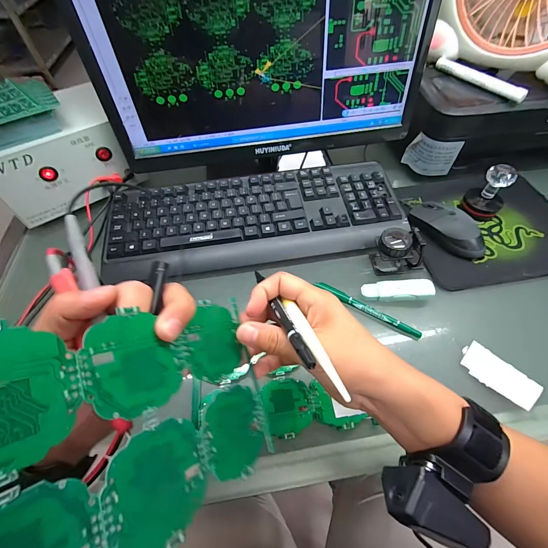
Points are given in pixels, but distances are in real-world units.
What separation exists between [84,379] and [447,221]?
44.7 cm

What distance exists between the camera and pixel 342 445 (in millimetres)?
293

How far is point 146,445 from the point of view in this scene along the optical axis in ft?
0.47

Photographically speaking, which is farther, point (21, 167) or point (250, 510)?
point (250, 510)

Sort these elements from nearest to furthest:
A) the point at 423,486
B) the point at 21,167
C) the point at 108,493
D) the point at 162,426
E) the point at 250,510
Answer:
1. the point at 108,493
2. the point at 162,426
3. the point at 423,486
4. the point at 21,167
5. the point at 250,510

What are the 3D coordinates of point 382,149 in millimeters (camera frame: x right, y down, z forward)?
(207, -236, 551)

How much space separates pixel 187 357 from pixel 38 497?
88mm

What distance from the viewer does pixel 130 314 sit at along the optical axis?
161 millimetres

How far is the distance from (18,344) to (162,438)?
8.1cm

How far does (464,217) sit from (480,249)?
0.05 metres

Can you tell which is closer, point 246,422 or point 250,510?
point 246,422

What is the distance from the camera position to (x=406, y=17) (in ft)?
1.20

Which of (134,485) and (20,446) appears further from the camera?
(134,485)

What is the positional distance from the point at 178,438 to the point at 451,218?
42.5cm

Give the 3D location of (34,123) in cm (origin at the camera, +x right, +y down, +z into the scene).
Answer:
(-32.2, -20.3, 39.0)

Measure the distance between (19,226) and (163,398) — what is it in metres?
0.49

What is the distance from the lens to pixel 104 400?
0.14m

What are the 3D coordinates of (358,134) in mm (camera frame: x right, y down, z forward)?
(135, -222, 463)

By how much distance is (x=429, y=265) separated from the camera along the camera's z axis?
405 millimetres

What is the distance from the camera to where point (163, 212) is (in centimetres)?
43.2

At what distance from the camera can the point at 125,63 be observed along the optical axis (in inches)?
14.39

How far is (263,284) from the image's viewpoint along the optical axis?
0.767ft

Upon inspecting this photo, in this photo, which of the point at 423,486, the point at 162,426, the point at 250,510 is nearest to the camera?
the point at 162,426
